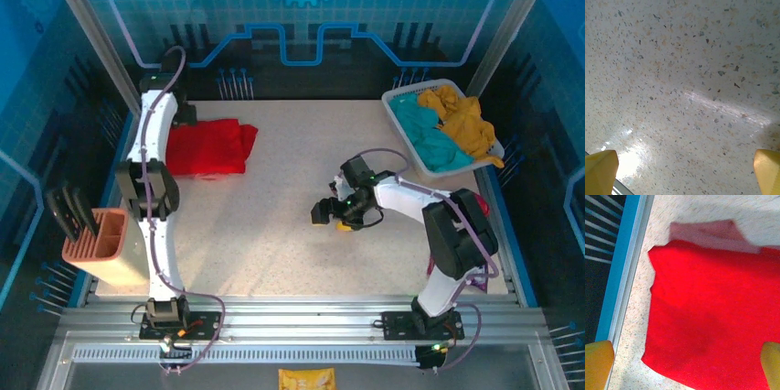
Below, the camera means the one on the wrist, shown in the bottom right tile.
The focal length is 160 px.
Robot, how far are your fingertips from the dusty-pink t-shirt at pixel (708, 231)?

About 184 millimeters.

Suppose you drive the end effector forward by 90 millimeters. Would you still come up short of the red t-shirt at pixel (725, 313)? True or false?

False.

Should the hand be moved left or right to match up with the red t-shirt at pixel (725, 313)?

Right.

